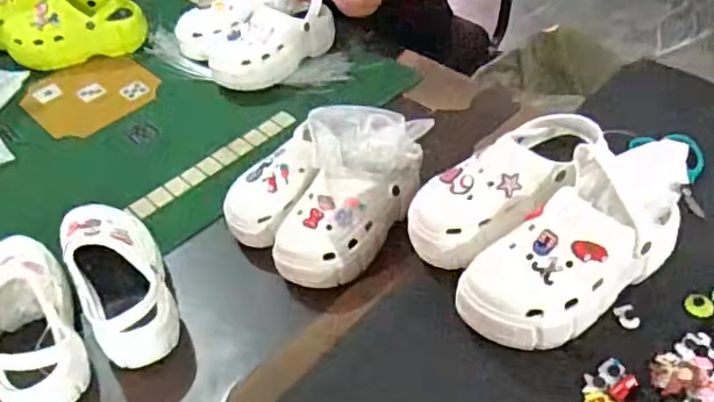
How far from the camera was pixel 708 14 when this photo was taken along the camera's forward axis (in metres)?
2.340

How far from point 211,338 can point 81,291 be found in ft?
0.536

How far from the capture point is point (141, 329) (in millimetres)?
771

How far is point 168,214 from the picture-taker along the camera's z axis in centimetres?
98.7

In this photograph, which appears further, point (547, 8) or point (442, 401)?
point (547, 8)

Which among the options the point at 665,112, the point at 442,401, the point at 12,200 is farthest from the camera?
the point at 12,200

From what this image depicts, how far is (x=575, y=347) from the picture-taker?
0.668 m

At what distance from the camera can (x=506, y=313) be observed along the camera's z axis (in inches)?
24.93

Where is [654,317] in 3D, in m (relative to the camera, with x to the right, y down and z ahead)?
(0.303, 0.119, 0.676)

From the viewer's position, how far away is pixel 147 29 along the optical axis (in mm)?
1271

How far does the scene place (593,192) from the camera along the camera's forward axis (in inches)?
26.41

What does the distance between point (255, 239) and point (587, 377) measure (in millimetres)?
453

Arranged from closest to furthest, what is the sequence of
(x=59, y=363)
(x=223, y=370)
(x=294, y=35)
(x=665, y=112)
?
(x=59, y=363), (x=223, y=370), (x=665, y=112), (x=294, y=35)

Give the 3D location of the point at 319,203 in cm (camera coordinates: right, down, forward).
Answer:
(-4.9, 0.4, 85.3)

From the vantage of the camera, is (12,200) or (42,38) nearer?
(12,200)

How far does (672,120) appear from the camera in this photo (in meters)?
0.898

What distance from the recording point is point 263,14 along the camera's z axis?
44.52 inches

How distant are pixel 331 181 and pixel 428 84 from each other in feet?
1.350

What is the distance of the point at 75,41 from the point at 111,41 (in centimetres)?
6.2

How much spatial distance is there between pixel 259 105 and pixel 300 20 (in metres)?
0.165

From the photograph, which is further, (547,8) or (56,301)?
(547,8)

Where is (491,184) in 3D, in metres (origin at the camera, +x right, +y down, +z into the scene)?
(0.143, -0.018, 0.706)

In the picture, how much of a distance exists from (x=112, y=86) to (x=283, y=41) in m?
0.317
